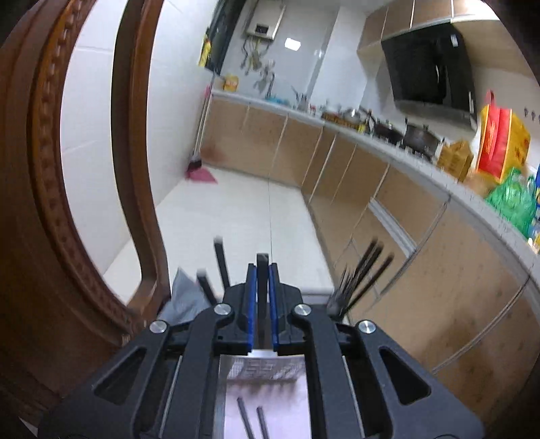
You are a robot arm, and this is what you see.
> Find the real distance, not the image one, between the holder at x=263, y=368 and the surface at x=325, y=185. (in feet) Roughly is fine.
5
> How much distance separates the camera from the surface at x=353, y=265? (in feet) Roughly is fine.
3
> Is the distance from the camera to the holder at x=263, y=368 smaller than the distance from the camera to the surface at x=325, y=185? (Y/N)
Y
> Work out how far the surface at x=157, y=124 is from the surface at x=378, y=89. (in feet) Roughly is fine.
7
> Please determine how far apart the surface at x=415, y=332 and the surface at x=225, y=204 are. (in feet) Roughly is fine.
5
